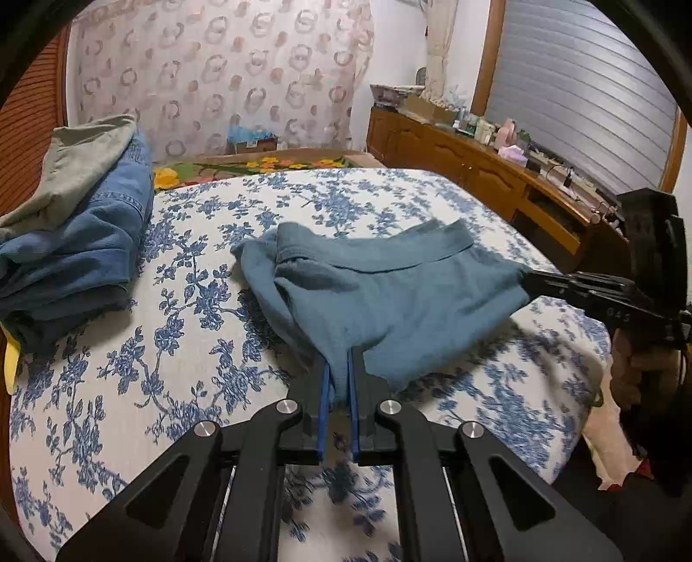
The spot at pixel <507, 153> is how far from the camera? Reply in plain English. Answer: From the lens, the spot at pixel <507, 153> is about 115 cm away.
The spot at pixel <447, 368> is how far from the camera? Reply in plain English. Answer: From the lens, the spot at pixel <447, 368> is about 18 cm away.
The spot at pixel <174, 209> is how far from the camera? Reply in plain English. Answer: From the lens, the spot at pixel <174, 209> is about 29 cm away.
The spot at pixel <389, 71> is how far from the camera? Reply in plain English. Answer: From the lens, the spot at pixel <389, 71> is about 167 cm away.
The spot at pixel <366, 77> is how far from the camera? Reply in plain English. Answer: From the lens, the spot at pixel <366, 77> is about 166 cm away.
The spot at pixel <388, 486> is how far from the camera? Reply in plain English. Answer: From the lens, the spot at pixel <388, 486> is about 11 cm away.
